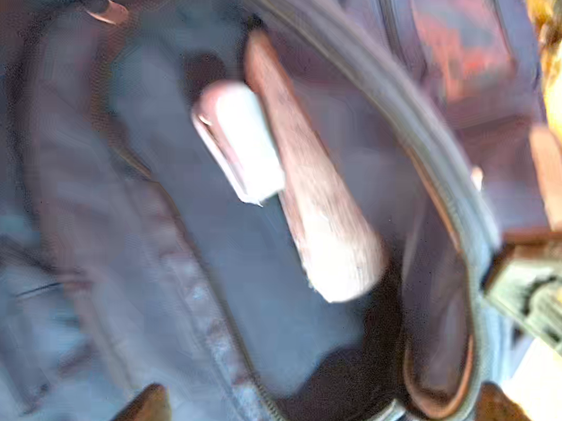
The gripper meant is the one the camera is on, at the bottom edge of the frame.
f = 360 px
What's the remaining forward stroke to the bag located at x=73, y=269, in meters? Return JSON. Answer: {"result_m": 0.063}
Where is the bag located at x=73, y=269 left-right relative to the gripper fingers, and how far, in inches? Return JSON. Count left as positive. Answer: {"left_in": 4.0}
